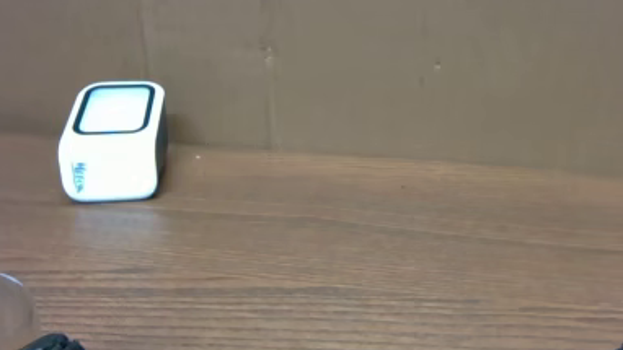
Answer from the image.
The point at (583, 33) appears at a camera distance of 524 mm.
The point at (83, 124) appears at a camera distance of 540 mm.
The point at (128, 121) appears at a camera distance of 541 mm.
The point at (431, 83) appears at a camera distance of 582 mm.
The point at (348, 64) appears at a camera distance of 592 mm.
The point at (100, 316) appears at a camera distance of 387 mm.
